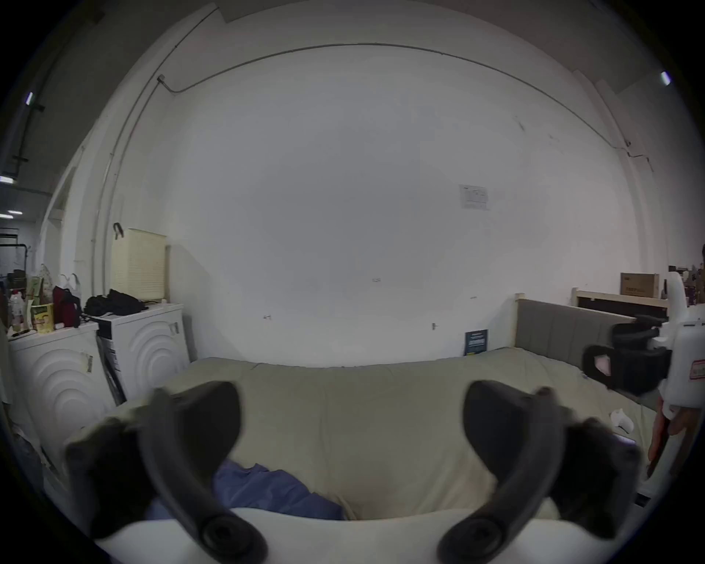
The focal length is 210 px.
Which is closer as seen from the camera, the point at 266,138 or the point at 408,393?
the point at 408,393

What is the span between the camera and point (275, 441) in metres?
0.481

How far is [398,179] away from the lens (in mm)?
1135

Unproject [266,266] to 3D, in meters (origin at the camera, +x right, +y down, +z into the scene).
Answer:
(-0.505, -0.097, 1.159)

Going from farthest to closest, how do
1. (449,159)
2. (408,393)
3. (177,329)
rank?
(449,159)
(177,329)
(408,393)

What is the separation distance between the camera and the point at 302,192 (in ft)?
3.752

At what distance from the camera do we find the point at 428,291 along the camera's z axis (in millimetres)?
1154

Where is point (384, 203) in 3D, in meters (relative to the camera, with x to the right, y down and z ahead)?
(0.186, -0.461, 1.141)

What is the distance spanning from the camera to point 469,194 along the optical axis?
3.710ft

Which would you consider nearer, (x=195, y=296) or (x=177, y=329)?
(x=177, y=329)

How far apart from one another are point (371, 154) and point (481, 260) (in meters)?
0.949

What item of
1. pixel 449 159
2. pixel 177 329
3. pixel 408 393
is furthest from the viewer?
pixel 449 159

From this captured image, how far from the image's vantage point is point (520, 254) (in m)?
1.132

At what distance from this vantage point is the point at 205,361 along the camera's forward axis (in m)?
1.005

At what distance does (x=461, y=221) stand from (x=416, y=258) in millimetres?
385

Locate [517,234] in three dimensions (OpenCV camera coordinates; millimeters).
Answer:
(1141, -334, 1128)

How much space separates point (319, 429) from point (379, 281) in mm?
807

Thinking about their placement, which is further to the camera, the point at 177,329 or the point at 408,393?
the point at 177,329

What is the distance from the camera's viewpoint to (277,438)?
0.496 m

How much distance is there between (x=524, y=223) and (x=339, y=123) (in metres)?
1.462

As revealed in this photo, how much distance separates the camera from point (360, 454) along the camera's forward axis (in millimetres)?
449

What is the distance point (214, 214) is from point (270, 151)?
56.0 cm

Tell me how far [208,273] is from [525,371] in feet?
6.212
